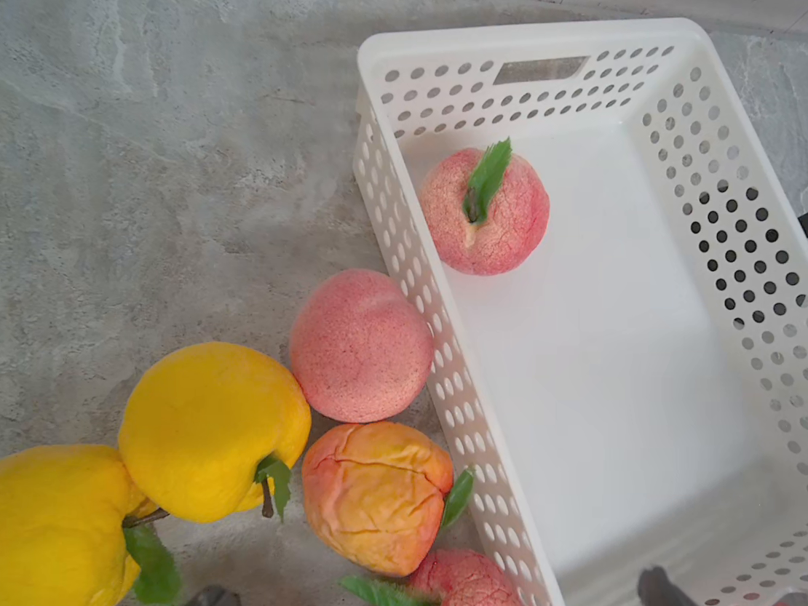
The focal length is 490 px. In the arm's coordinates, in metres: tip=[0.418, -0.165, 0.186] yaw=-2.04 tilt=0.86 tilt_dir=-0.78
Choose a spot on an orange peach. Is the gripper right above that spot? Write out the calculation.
Orange peach: at (378, 476)
Where the gripper would land: (347, 545)
Gap right in the picture ~ 0.011 m
Gap up in the picture ~ 0.027 m
Picture right, in the arm's axes = (cos(yaw), sin(yaw)) = (cos(-2.04), sin(-2.04)) = (-0.452, -0.892)
Picture up, in the arm's axes = (-sin(yaw), cos(yaw)) = (0.892, -0.452)
Move = gap right * picture right + gap up * picture up = 0.011 * (-0.452, -0.892) + 0.027 * (0.892, -0.452) = (0.019, -0.022) m
Goal = tip + move = (0.418, -0.165) + (0.019, -0.022) = (0.437, -0.187) m
Distance to move = sqrt(0.019**2 + (-0.022)**2) = 0.029 m
Lined up (within 0.02 m)? 0.029 >= 0.02, so no
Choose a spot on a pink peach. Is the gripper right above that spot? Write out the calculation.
Pink peach: at (359, 337)
Where the gripper would land: (347, 545)
Gap right in the picture ~ -0.005 m (as if seen from straight overhead; perspective puts the point's pixel right of the landing spot)
Gap up in the picture ~ 0.078 m
Picture right, in the arm's axes = (cos(yaw), sin(yaw)) = (cos(-2.04), sin(-2.04)) = (-0.452, -0.892)
Picture up, in the arm's axes = (-sin(yaw), cos(yaw)) = (0.892, -0.452)
Move = gap right * picture right + gap up * picture up = -0.005 * (-0.452, -0.892) + 0.078 * (0.892, -0.452) = (0.072, -0.031) m
Goal = tip + move = (0.418, -0.165) + (0.072, -0.031) = (0.490, -0.196) m
Distance to move = sqrt(0.072**2 + (-0.031)**2) = 0.078 m
Lined up (within 0.02 m)? 0.078 >= 0.02, so no
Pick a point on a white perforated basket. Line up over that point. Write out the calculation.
White perforated basket: at (660, 407)
Where the gripper would land: (347, 545)
Gap right in the picture ~ 0.210 m
Gap up in the picture ~ 0.073 m
Picture right, in the arm's axes = (cos(yaw), sin(yaw)) = (cos(-2.04), sin(-2.04)) = (-0.452, -0.892)
Picture up, in the arm's axes = (-sin(yaw), cos(yaw)) = (0.892, -0.452)
Move = gap right * picture right + gap up * picture up = 0.210 * (-0.452, -0.892) + 0.073 * (0.892, -0.452) = (-0.030, -0.220) m
Goal = tip + move = (0.418, -0.165) + (-0.030, -0.220) = (0.388, -0.385) m
Distance to move = sqrt((-0.030)**2 + (-0.220)**2) = 0.222 m
Lined up before the move (within 0.02 m)? 0.222 >= 0.02, so no
